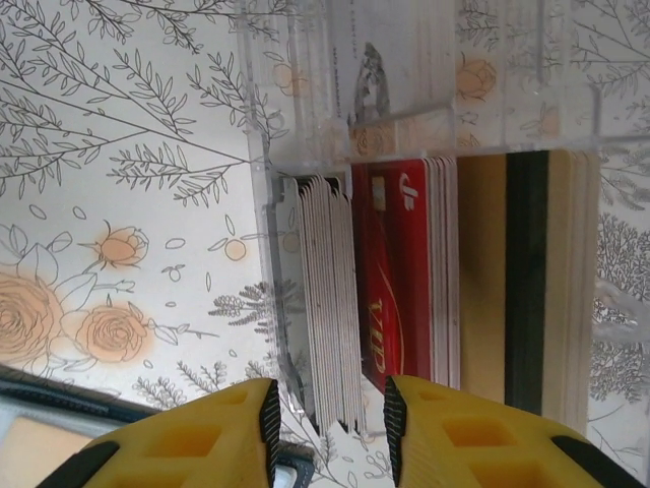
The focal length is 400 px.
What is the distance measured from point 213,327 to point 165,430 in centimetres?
11.6

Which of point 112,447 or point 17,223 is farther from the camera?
point 17,223

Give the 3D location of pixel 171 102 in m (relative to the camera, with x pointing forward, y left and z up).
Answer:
(0.162, 0.064, 0.058)

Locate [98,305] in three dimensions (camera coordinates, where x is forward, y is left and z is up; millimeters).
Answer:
(171, 100, -27)

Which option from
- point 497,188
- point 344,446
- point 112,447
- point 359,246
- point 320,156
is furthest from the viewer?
point 344,446

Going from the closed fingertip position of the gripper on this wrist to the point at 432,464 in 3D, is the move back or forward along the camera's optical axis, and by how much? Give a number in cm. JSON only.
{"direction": "back", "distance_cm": 3.3}

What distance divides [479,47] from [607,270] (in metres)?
0.137

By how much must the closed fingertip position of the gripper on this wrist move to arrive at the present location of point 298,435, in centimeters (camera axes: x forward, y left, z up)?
(10.4, 1.6, -6.0)

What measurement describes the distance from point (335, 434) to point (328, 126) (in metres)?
0.151

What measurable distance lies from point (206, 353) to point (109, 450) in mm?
125

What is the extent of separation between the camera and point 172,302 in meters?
0.176

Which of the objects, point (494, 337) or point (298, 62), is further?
point (298, 62)

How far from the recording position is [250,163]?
0.563ft

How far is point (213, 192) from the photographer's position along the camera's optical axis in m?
0.171

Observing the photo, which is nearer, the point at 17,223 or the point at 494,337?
the point at 494,337

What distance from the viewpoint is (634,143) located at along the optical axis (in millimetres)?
202

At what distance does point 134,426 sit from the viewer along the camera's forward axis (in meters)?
0.069

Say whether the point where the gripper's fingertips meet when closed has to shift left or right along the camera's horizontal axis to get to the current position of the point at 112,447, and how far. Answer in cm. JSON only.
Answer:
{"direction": "left", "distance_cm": 3.5}

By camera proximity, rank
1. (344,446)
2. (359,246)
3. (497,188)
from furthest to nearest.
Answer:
1. (344,446)
2. (359,246)
3. (497,188)

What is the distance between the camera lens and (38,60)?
0.151 meters

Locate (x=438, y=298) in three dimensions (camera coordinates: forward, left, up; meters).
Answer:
(0.114, -0.032, -0.016)

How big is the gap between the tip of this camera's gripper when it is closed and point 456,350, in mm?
45

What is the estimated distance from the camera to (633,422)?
0.769ft

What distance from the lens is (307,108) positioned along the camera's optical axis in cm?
17.2

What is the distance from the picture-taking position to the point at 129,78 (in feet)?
0.518

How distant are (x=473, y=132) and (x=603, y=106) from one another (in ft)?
0.235
